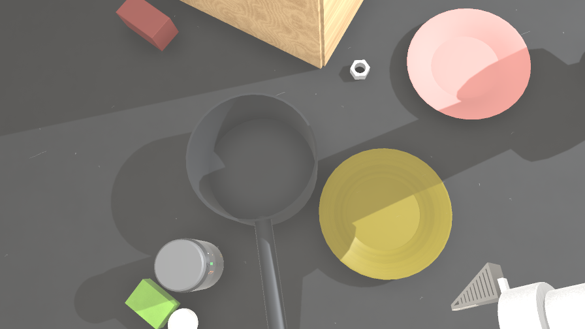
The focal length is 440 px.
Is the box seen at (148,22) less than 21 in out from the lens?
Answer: No
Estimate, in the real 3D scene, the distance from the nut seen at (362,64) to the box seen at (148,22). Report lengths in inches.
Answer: 13.1
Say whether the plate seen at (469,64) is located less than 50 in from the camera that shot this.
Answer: Yes
